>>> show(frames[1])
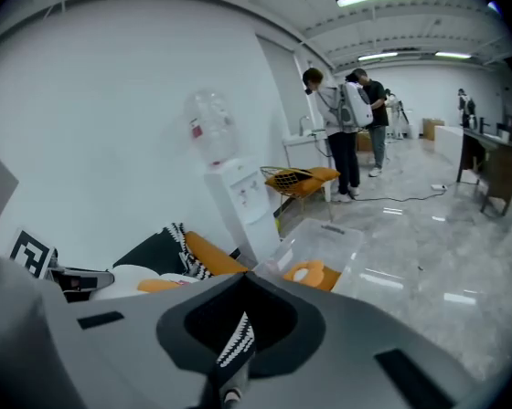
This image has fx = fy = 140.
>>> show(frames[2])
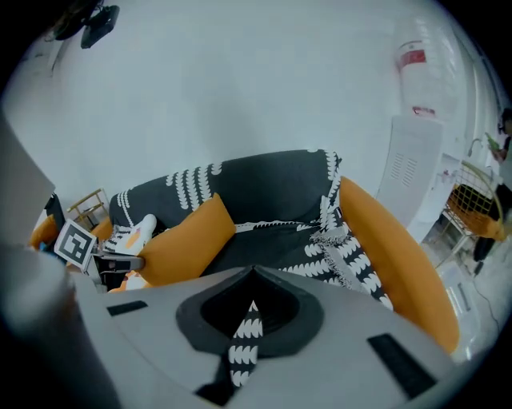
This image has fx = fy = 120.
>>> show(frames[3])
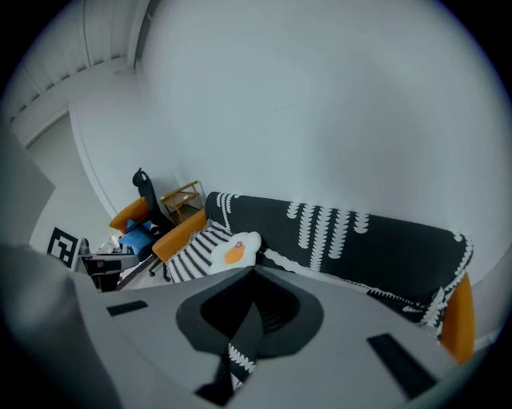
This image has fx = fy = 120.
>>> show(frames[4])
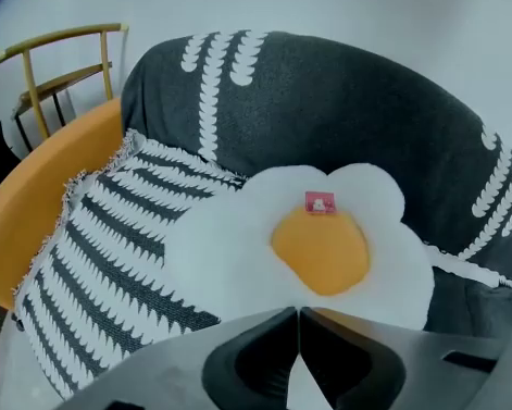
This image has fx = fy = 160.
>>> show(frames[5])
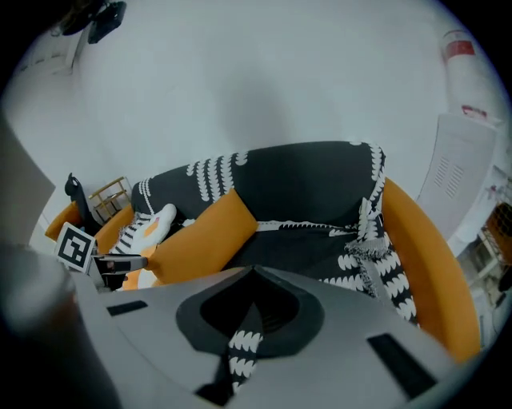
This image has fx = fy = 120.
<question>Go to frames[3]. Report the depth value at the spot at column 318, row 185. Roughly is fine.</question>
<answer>41 centimetres</answer>
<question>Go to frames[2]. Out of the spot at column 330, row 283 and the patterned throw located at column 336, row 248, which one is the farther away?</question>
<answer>the patterned throw located at column 336, row 248</answer>
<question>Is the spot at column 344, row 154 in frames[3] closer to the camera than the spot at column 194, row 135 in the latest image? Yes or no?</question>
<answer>yes</answer>
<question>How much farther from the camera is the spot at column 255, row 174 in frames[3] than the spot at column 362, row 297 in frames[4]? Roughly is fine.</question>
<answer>46 centimetres</answer>
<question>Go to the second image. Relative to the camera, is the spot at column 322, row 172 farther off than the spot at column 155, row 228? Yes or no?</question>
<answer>no</answer>
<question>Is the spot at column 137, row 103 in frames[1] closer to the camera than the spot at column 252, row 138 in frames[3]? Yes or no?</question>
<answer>no</answer>
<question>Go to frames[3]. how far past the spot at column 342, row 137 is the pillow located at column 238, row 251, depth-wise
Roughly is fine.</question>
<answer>35 centimetres</answer>
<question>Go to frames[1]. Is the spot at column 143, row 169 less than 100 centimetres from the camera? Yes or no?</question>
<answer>yes</answer>
